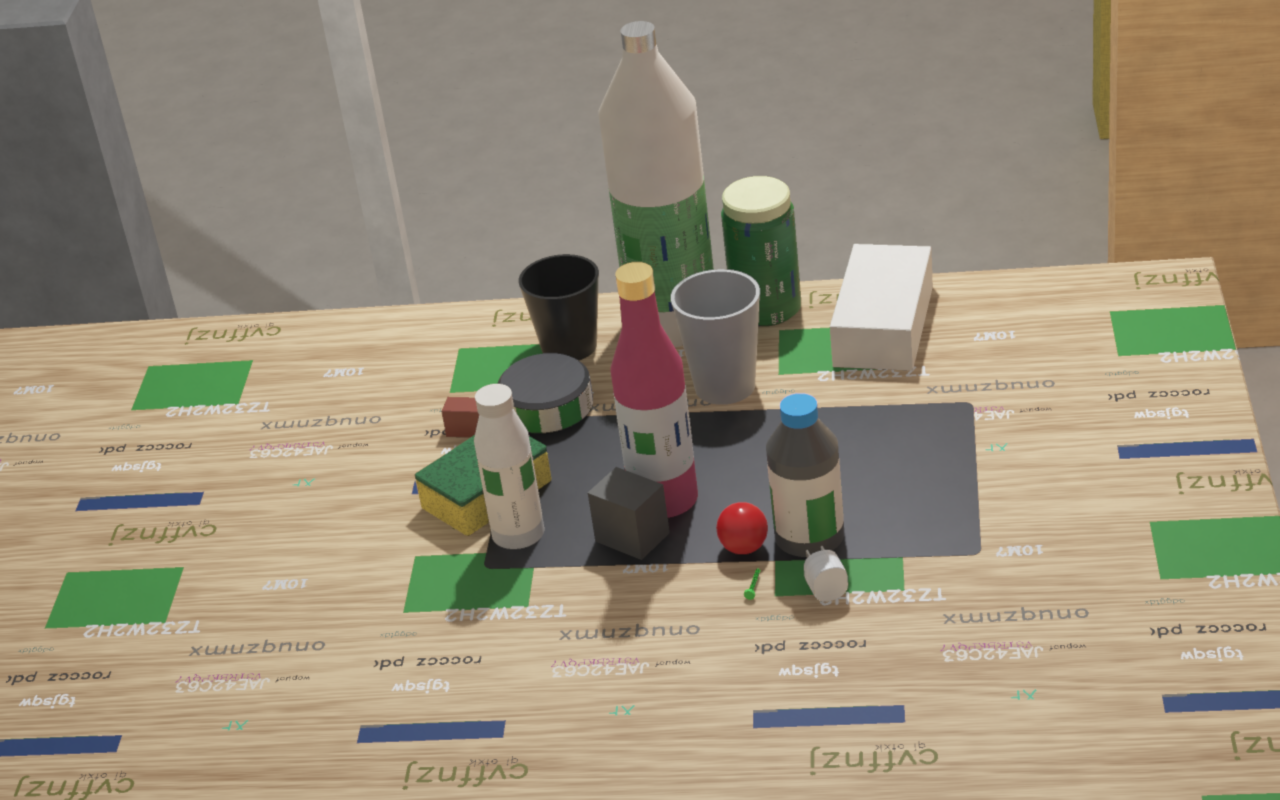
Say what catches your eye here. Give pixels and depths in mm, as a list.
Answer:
- bottle [804, 479]: 1843 mm
- can [549, 392]: 2059 mm

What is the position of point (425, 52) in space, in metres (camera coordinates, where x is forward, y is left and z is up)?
(4.525, 0.424, 0.686)

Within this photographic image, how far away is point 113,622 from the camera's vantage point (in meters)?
1.92

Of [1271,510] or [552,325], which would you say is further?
[552,325]

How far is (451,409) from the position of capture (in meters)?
2.06

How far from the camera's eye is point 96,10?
484.9cm

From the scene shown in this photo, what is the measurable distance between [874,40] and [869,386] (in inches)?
94.29

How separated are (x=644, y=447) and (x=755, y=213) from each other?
0.970 feet

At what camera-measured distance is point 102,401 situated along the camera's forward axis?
218.9 centimetres

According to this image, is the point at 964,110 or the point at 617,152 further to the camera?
the point at 964,110

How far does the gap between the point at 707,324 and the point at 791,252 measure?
0.16 m

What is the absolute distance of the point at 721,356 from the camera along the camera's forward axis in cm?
203.6

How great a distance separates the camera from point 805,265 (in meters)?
3.76

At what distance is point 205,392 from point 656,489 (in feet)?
1.70

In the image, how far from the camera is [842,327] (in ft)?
6.80

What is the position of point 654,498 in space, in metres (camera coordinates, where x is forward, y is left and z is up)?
(1.900, -0.012, -0.082)

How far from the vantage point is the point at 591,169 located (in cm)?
408.5

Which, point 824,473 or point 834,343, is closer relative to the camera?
point 824,473
